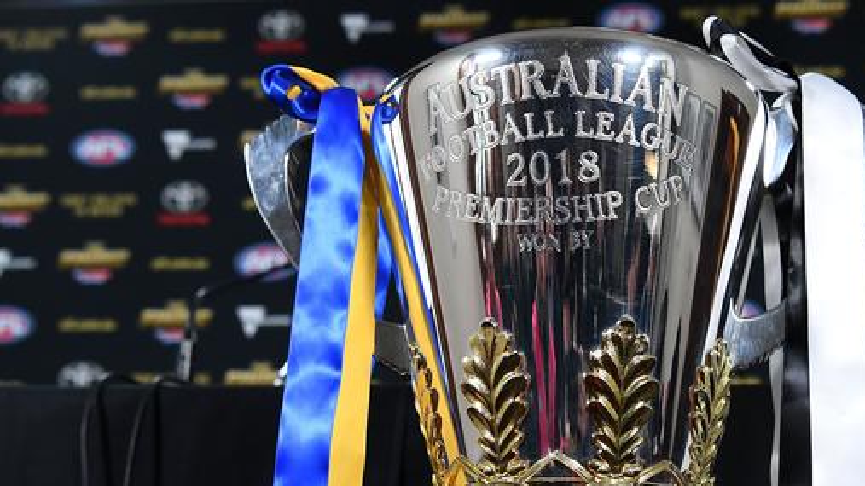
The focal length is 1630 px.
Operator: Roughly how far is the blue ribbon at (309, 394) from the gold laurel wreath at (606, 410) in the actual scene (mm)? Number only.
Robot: 188
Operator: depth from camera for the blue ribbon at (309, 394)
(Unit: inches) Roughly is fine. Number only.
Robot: 40
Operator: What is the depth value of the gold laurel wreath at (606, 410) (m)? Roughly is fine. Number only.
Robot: 0.98
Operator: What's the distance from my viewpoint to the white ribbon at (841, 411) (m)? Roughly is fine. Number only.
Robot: 1.03
